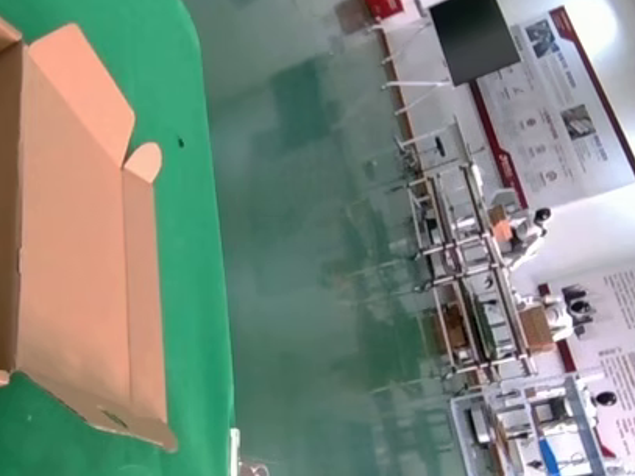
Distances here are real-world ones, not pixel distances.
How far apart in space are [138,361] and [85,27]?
0.333 meters

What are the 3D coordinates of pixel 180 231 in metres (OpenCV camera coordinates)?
(-0.146, -0.007, 0.641)

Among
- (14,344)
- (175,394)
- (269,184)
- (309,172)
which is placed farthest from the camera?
(309,172)

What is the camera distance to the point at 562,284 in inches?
207.98

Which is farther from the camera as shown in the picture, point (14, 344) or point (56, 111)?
point (56, 111)

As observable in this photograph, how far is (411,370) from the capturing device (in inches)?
169.34

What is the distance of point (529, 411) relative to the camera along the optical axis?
4.742m

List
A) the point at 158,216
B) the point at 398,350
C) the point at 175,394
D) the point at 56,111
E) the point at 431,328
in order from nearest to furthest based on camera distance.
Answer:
the point at 56,111 < the point at 175,394 < the point at 158,216 < the point at 398,350 < the point at 431,328

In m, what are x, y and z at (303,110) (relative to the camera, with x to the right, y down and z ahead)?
(-0.096, -0.815, 3.964)

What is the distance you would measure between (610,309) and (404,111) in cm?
262.3

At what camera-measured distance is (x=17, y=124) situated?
1.282 ft

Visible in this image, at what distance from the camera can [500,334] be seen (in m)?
5.017

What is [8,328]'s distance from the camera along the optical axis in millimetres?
332

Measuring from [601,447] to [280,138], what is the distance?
11.134 feet

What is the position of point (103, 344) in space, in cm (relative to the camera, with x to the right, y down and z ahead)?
(-16.3, 8.1, 45.1)

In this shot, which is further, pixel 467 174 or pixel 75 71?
pixel 467 174

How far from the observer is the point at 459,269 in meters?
5.285

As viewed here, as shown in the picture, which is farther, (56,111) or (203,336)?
(203,336)

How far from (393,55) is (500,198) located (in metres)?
2.078

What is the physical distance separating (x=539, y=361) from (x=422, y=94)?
2.861 meters

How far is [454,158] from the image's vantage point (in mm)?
5728

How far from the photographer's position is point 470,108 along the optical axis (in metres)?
6.131

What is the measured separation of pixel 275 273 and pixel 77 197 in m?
2.281
